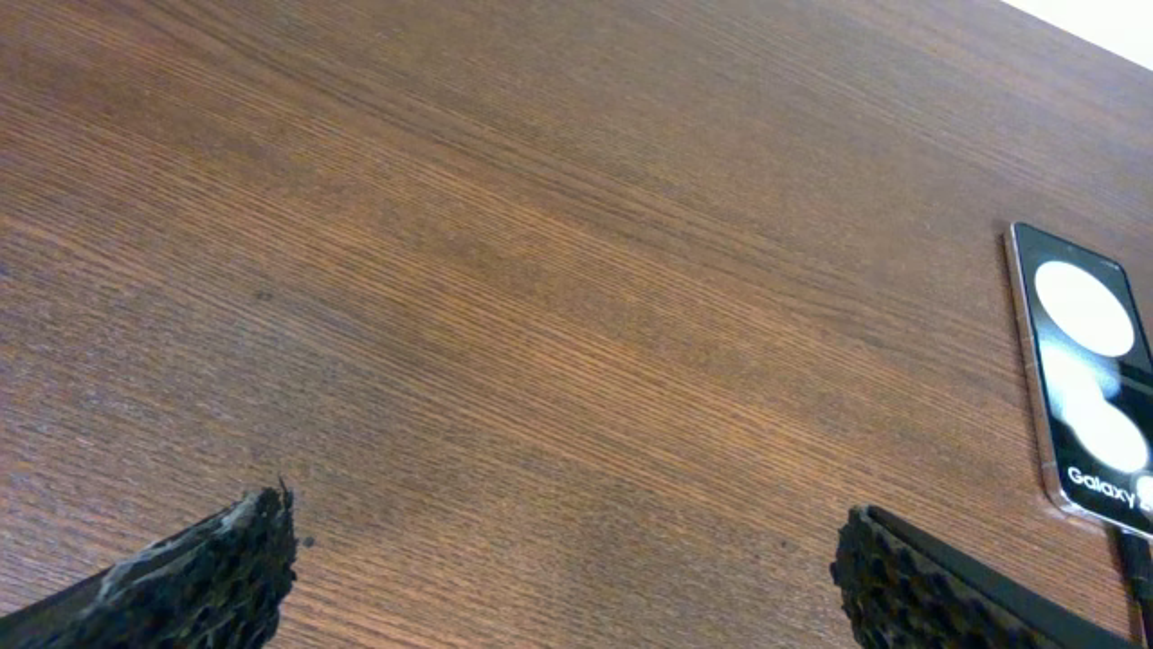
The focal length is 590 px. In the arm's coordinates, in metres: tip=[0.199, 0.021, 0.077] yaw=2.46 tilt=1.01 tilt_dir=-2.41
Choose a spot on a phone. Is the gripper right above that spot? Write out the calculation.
Phone: at (1087, 390)
Where the gripper would land: (496, 594)
Error right in the picture ≈ 0.270 m
Error up in the picture ≈ 0.094 m
Picture right, in the arm's axes = (cos(yaw), sin(yaw)) = (cos(2.46), sin(2.46)) = (-0.777, 0.630)
Picture up, in the arm's axes = (-sin(yaw), cos(yaw)) = (-0.630, -0.777)
Move = error right × picture right + error up × picture up = 0.270 × (-0.777, 0.630) + 0.094 × (-0.630, -0.777) = (-0.269, 0.097) m
New position = tip + move = (0.199, 0.021) + (-0.269, 0.097) = (-0.070, 0.118) m
Length of the move = √((-0.269)² + 0.097²) = 0.286 m
Lined up (within 0.02 m)? 0.286 ≥ 0.02, so no
